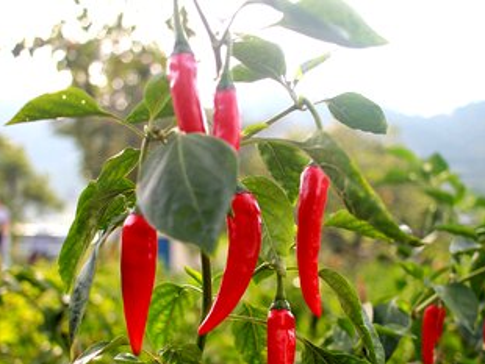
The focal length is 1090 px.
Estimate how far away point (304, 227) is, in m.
0.69
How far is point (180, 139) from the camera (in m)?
0.60
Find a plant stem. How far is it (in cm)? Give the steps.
Location: (205, 294)
Edges: (202, 350), (207, 255)
Apparent size = √((207 − 202)² + (350 − 255)²) = 95 px
Physical size ≈ 6.4 cm
Depth = focal length × physical size ÷ apparent size = 1090 × 6.4 ÷ 95 = 73.4 cm
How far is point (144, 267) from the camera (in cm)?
66.0
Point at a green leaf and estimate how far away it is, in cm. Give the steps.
Location: (96, 210)
Edges: (60, 275), (132, 149)
Apparent size = √((132 − 60)² + (275 − 149)²) = 145 px
Physical size ≈ 9.7 cm
Depth = focal length × physical size ÷ apparent size = 1090 × 9.7 ÷ 145 = 72.9 cm
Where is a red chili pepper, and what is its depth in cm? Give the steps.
Location: (310, 233)
Edges: (312, 164), (312, 311)
Apparent size = 311 − 164 = 147 px
Physical size ≈ 9.3 cm
Depth = focal length × physical size ÷ apparent size = 1090 × 9.3 ÷ 147 = 69.0 cm
